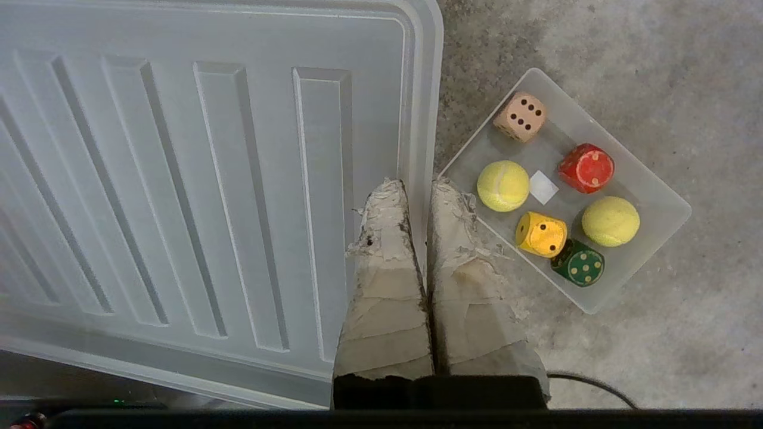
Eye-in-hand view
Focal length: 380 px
Would the yellow die seen at (541,230) sit on the left once the photo is rotated through 180 degrees? Return JSON.
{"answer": "yes"}
Seen through the back of a slide of this image, which side holds the tennis ball, left or right? Return JSON.
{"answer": "left"}
